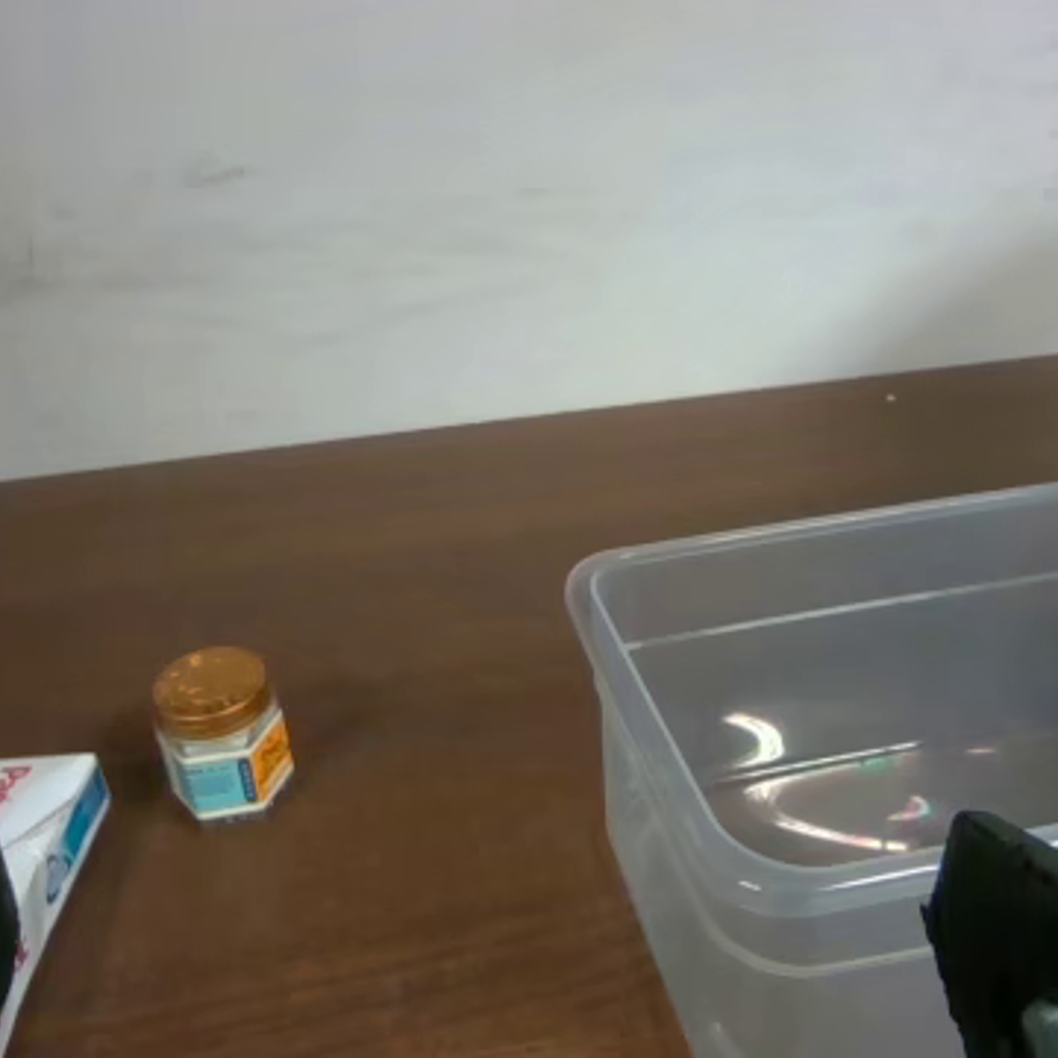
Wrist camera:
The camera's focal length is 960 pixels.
### I'm about to grab the jar at (221, 730). How wide is it? Use mm. Roughly is fine. Digits only.
40

### How long does the jar at (221, 730) measure from end to end? Use mm. Roughly is fine. Digits only.
60

### What's the camera's distance to the jar at (221, 730)? Use mm. Roughly is fine. Digits only.
317

